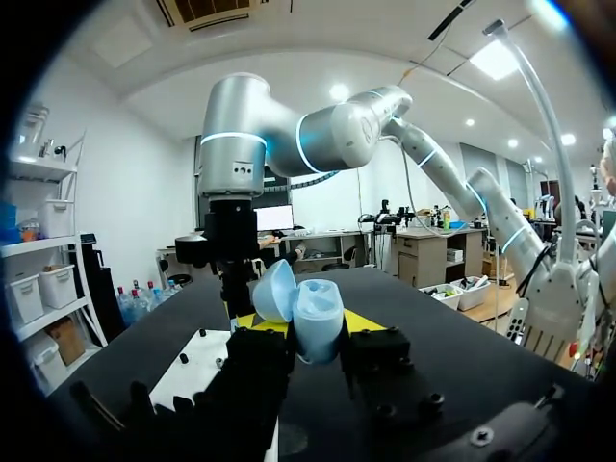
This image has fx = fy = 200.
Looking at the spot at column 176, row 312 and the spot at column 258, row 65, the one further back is the spot at column 258, row 65.
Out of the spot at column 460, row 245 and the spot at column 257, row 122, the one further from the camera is the spot at column 460, row 245.
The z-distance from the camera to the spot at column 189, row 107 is 1.77m.
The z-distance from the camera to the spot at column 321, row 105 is 2.33m.
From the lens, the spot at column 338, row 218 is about 2.94m away.
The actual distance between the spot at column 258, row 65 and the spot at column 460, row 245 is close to 2.78m.
